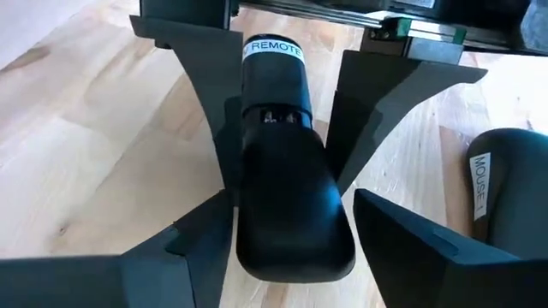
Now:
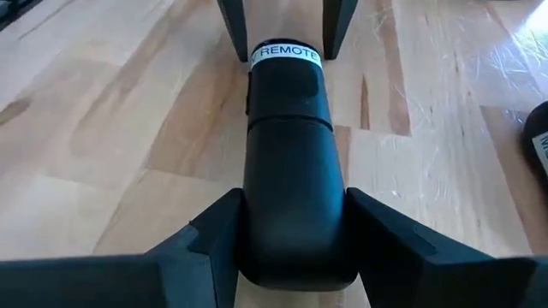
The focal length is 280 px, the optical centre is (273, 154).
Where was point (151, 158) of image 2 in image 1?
[156, 120]
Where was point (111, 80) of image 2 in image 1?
[126, 45]
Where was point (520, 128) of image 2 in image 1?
[465, 149]
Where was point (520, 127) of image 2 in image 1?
[465, 148]
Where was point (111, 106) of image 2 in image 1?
[124, 68]
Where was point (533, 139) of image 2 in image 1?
[470, 159]
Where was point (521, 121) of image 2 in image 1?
[468, 144]
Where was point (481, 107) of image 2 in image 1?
[440, 126]
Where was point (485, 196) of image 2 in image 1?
[425, 197]
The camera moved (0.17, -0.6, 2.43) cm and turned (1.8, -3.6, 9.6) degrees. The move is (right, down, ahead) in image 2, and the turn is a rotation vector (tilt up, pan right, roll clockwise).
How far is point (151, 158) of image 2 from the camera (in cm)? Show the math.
Match in image 1: (156, 120)
Lens distortion: small
Corrected for the turn = (156, 120) rotated by (-1.8, 3.6, -9.6) degrees = (173, 148)
Shift in x = 173 - 151 = 22 px
Pixels from centre = 173 - 273 = -100 px
Depth = (focal length * move right - pixels from centre * move ahead) / shift = (280 * 0.17 - (-100) * 2.43) / 22 = (47.6 - (-243)) / 22 = 290.6 / 22 = 13.2 cm
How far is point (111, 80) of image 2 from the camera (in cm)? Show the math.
Match in image 1: (126, 45)
Lens distortion: small
Corrected for the turn = (126, 45) rotated by (-1.8, 3.6, -9.6) degrees = (135, 82)
Shift in x = 135 - 111 = 24 px
Pixels from centre = 135 - 273 = -138 px
Depth = (focal length * move right - pixels from centre * move ahead) / shift = (280 * 0.17 - (-138) * 2.43) / 24 = (47.6 - (-335.34)) / 24 = 382.94 / 24 = 16.0 cm
